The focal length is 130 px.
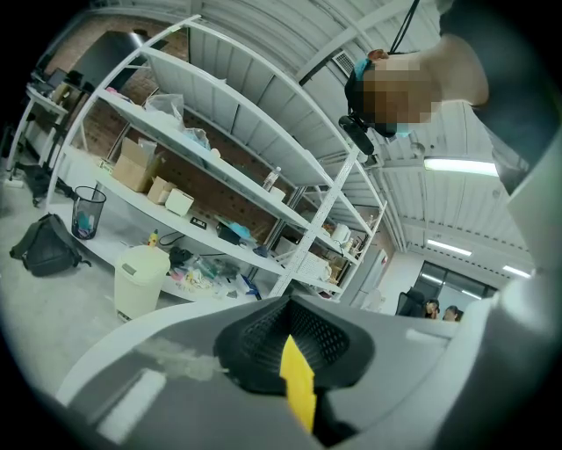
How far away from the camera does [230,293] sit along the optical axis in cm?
96.9

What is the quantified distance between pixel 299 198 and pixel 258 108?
3.388 ft

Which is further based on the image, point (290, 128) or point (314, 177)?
point (290, 128)

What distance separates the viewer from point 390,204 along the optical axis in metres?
2.17

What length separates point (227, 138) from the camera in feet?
3.68

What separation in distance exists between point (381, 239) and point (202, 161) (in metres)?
3.96

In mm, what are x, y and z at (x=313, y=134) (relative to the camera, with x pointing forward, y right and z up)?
(1120, 290, 911)

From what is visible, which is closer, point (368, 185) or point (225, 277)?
point (225, 277)

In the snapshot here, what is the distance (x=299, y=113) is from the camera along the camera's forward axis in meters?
0.97

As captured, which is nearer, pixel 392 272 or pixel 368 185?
pixel 368 185

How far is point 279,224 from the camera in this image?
1494 millimetres

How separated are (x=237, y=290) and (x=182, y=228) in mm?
713

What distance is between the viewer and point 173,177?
98.5cm

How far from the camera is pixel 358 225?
5.066ft

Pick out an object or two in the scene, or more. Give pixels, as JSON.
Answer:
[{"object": "white bin", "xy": [140, 279]}]

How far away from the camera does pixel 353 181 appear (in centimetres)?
143.3

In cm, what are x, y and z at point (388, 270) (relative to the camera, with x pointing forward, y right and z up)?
(380.7, 363.4, -148.8)

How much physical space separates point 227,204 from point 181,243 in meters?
0.59
